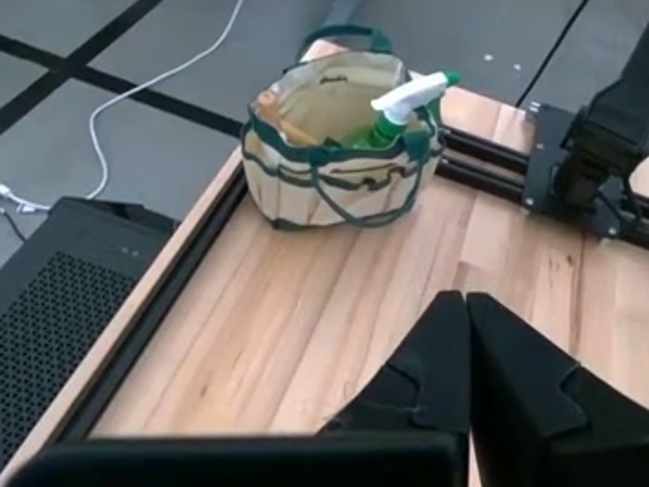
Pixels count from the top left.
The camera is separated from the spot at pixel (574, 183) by 0.672m.
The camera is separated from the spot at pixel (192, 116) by 1.962m.
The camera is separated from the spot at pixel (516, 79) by 2.282m.
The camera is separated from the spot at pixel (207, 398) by 0.537m.
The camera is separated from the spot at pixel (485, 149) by 0.740m.
